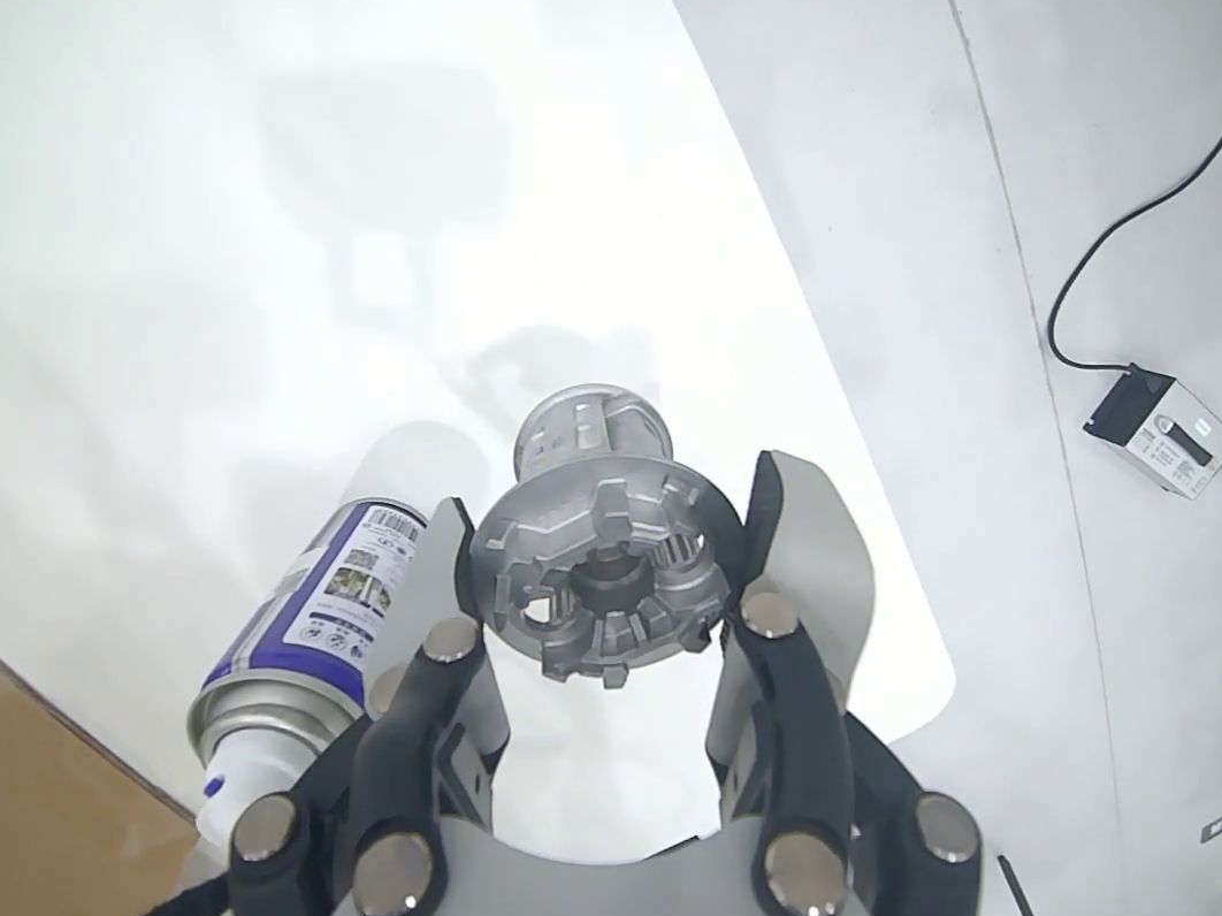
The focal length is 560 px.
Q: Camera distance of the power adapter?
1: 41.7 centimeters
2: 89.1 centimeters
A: 2: 89.1 centimeters
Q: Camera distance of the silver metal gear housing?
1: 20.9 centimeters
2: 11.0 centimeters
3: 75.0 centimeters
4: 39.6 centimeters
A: 2: 11.0 centimeters
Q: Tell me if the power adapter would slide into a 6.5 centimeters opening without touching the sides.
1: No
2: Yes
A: 1: No
